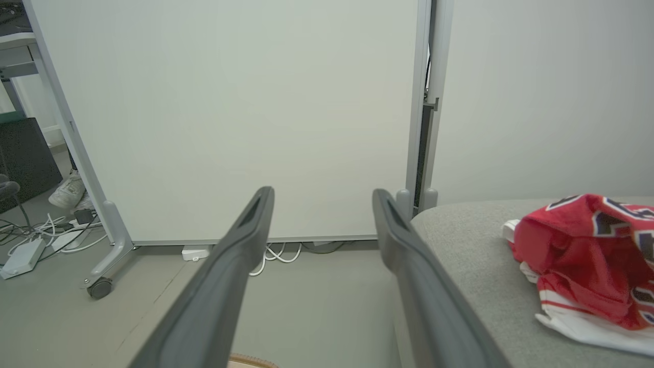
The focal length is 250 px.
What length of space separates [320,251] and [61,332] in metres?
0.761

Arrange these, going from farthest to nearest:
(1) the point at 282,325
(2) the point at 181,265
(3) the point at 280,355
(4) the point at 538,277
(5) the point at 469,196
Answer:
1. (2) the point at 181,265
2. (5) the point at 469,196
3. (1) the point at 282,325
4. (3) the point at 280,355
5. (4) the point at 538,277

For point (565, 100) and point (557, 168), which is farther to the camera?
point (557, 168)

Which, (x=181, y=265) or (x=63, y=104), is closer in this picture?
(x=63, y=104)

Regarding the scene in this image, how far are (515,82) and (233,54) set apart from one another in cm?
70.1

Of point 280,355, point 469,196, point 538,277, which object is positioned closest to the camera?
point 538,277

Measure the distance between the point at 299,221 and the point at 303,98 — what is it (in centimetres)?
38.0

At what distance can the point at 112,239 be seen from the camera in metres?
0.968

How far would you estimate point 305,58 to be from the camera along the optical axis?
606 millimetres

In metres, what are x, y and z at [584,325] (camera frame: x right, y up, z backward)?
(0.226, -0.126, -0.201)

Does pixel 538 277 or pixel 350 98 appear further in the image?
pixel 350 98

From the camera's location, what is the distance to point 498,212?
1.330 feet

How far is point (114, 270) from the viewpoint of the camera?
0.839 metres

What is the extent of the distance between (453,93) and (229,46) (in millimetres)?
570

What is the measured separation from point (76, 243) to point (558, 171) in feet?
5.772

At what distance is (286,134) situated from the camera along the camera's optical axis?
2.253 feet

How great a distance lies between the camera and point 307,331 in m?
0.614

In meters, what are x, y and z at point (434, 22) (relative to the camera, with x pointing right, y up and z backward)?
(0.256, 0.373, -0.572)

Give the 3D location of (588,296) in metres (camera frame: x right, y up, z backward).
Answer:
(0.224, -0.098, -0.198)

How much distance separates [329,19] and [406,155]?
39.6 centimetres

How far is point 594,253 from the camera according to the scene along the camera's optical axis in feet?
0.620

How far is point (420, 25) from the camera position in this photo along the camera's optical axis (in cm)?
56.9

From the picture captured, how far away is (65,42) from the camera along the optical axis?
602 mm
